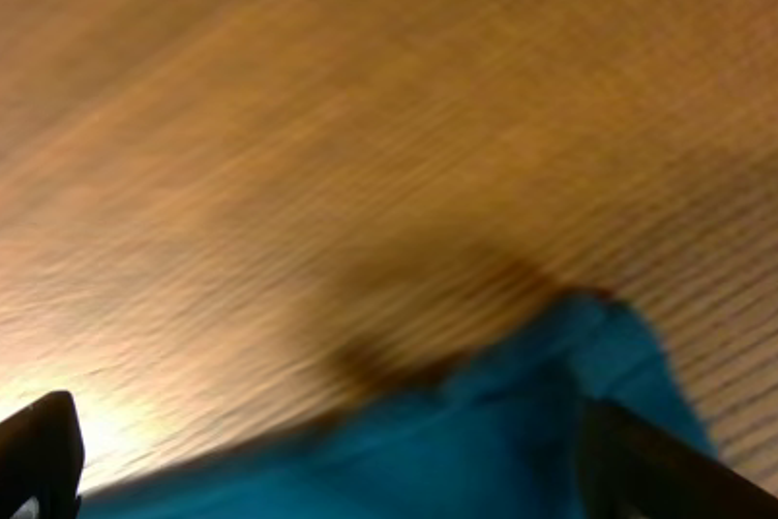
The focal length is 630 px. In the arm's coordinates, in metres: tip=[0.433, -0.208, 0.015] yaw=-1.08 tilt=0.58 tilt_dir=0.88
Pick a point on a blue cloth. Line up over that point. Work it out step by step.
Blue cloth: pixel (444, 469)
Where the gripper would land: (374, 391)
Gap right in the picture ~ 0.013 m
Gap up in the picture ~ -0.014 m
Picture right, in the arm's axes = (cos(yaw), sin(yaw)) = (cos(-1.08), sin(-1.08)) = (0.471, -0.882)
Picture up, in the arm's axes = (-sin(yaw), cos(yaw)) = (0.882, 0.471)
Move = gap right * picture right + gap up * picture up = 0.013 * (0.471, -0.882) + (-0.014) * (0.882, 0.471) = (-0.006, -0.018) m
Target = tip + move = (0.433, -0.208) + (-0.006, -0.018) = (0.427, -0.226) m
Distance to move = sqrt((-0.006)**2 + (-0.018)**2) = 0.019 m
Lined up before moving (within 0.02 m)? 0.019 < 0.02, so yes
